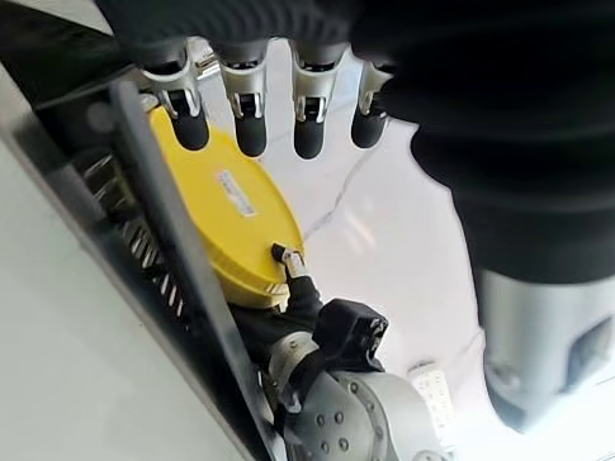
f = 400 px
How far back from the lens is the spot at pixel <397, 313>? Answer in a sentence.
The depth is 805 mm.
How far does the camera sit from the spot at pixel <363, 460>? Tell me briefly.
Roughly 201 mm.
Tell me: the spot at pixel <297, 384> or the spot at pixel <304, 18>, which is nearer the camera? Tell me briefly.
Should be the spot at pixel <304, 18>.
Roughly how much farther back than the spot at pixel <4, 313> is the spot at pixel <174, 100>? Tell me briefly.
Roughly 37 mm farther from the camera.
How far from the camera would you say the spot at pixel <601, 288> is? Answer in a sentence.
Its depth is about 65 mm.
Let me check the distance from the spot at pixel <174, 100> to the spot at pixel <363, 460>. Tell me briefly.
Approximately 191 mm.
